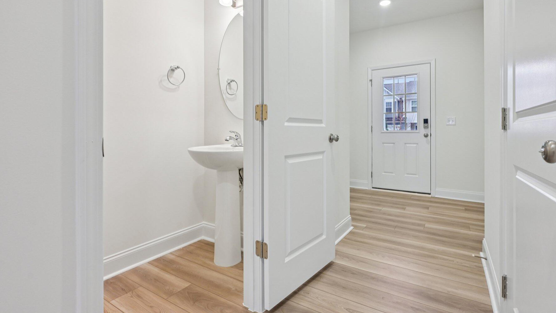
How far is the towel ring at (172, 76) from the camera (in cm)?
204.8
